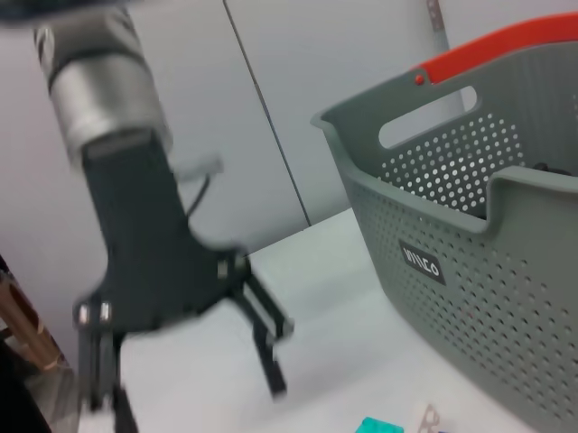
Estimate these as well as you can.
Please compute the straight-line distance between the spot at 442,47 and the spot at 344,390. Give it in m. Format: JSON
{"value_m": 0.541}

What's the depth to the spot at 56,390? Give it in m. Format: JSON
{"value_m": 1.924}

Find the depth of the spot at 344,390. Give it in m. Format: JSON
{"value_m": 0.444}

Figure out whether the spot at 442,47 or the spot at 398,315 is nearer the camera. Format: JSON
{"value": "spot at 398,315"}

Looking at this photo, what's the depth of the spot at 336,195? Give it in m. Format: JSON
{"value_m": 0.812}

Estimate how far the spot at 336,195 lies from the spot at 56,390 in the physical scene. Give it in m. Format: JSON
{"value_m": 1.558}

